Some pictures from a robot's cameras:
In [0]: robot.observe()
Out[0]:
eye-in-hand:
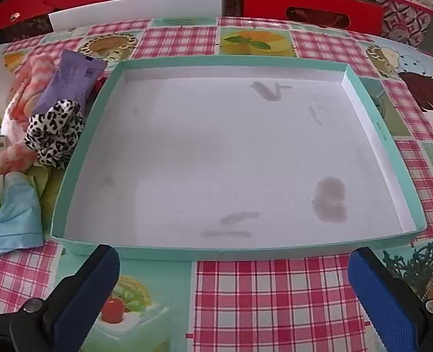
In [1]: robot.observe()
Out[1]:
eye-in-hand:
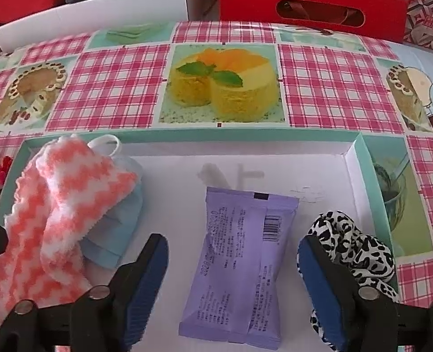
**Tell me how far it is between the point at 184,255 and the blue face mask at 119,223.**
1.9 in

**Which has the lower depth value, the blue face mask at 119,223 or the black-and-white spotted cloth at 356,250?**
the black-and-white spotted cloth

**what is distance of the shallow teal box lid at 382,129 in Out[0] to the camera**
9.4 in

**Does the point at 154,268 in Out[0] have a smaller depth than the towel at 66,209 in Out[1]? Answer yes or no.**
no

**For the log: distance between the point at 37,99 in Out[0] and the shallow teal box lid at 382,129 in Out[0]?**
14.7 in

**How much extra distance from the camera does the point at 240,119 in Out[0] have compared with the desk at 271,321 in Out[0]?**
4.4 in

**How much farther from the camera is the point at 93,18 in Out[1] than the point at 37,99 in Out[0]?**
3.8 in

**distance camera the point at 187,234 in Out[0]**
8.2 in

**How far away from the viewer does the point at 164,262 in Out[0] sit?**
7.7 in

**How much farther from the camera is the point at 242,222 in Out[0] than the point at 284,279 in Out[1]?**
1.6 in

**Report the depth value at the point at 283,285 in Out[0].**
7.2 in

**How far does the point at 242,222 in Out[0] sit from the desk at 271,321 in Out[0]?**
3.1 in

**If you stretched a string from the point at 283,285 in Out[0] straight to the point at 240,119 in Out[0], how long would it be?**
6.6 in

